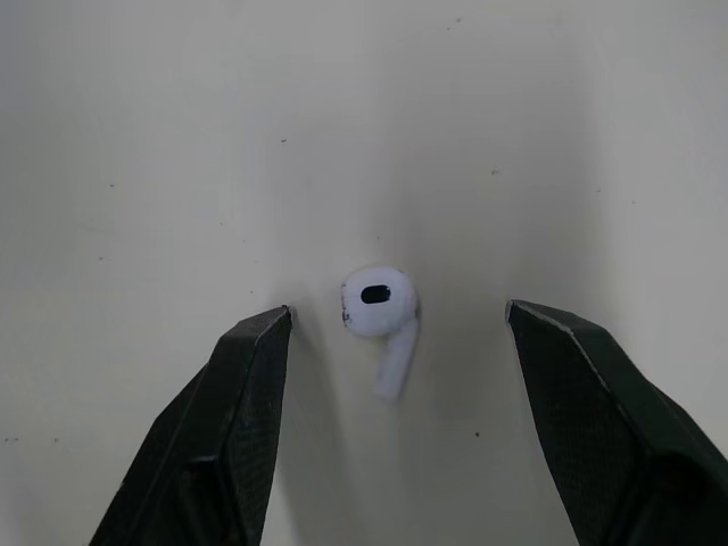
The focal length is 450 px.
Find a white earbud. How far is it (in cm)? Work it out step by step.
Position in the image: (378, 295)
Endpoints: (355, 333), (416, 333)
Apparent size = 416 - 355 = 61 px
True size ≈ 1.4 cm
Depth = focal length · true size / apparent size = 450 · 1.4 / 61 = 10.3 cm
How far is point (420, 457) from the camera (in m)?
0.105
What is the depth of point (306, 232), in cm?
10.2
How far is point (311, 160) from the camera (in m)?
0.100
